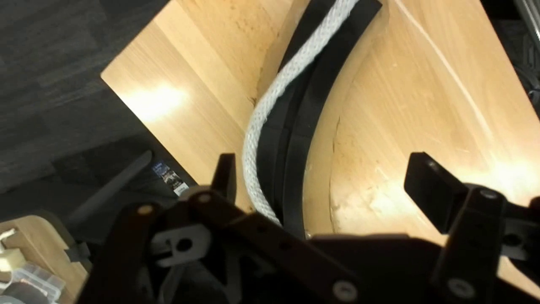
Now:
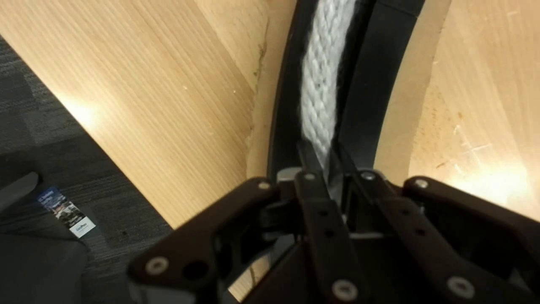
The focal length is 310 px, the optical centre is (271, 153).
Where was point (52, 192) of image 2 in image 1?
[161, 164]
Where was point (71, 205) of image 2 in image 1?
[173, 173]
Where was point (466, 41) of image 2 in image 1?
[375, 122]
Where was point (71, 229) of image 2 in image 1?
[174, 190]
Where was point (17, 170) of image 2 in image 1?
[138, 147]
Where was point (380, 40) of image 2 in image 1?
[295, 148]
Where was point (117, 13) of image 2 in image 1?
[193, 116]
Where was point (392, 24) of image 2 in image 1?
[300, 142]
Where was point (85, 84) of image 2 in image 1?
[181, 146]
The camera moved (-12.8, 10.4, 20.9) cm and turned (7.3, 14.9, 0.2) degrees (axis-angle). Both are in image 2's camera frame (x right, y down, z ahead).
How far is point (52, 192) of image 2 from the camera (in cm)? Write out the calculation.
In image 1: (161, 164)
Lens distortion: small
With the camera's turn undone = (161, 164) rotated by (-7.3, -14.9, -0.2) degrees = (56, 209)
Disparity in y = 209 - 192 = 17 px
Pixels from centre = 209 - 153 = 56 px
Depth = (focal length * move down - pixels from centre * move ahead) / disparity = (310 * 10.4 - 56 * 20.9) / 17 = (3224 - 1170.4) / 17 = 2053.6 / 17 = 120.8 cm
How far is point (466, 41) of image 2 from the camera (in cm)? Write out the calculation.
In image 1: (375, 122)
Lens distortion: small
With the camera's turn undone = (375, 122) rotated by (-7.3, -14.9, -0.2) degrees = (290, 162)
Disparity in x = 290 - 466 = -176 px
Pixels from centre = 290 - 271 = 19 px
Depth = (focal length * move right - pixels from centre * move ahead) / disparity = (310 * (-12.8) - 19 * 20.9) / (-176) = (-3968 - 397.1) / (-176) = -4365.1 / (-176) = 24.8 cm
